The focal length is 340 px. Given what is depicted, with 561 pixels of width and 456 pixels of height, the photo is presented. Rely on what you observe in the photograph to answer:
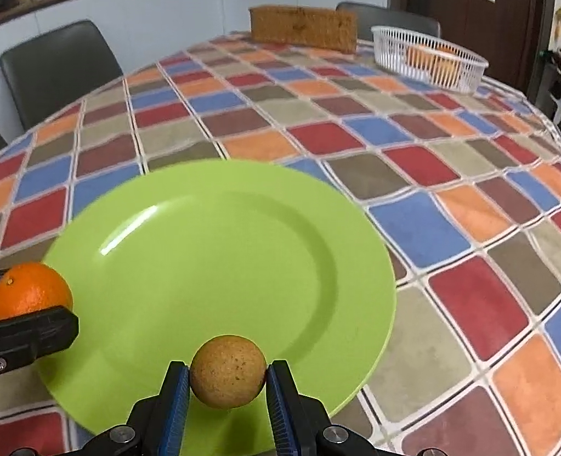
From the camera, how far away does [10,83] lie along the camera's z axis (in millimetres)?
660

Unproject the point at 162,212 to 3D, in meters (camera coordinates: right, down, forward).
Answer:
(-0.087, -0.013, 0.241)

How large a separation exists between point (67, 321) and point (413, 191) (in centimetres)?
28.1

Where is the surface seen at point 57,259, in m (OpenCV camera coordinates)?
(-0.148, 0.017, 0.190)

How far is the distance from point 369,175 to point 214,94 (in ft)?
0.901

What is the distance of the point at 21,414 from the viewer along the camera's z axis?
125mm

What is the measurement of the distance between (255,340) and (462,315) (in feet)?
0.446

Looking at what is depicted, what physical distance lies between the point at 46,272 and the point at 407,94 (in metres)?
0.557

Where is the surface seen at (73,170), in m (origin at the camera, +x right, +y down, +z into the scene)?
(-0.218, -0.070, 0.312)

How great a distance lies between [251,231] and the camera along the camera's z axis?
9.13 inches

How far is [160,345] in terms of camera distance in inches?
6.51

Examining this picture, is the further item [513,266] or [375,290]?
[513,266]

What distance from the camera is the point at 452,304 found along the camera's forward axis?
201mm

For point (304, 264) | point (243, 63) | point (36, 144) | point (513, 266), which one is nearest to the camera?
point (304, 264)

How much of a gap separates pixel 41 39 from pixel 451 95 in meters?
1.073

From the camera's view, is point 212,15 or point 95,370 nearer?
point 95,370

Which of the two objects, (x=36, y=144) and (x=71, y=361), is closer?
(x=71, y=361)

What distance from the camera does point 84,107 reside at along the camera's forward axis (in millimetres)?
467

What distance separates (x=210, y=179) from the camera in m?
0.260

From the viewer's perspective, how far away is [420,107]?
1.533 ft

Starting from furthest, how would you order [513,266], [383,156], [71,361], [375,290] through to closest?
[383,156], [513,266], [375,290], [71,361]

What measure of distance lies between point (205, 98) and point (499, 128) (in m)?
0.468

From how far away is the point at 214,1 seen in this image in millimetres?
1546
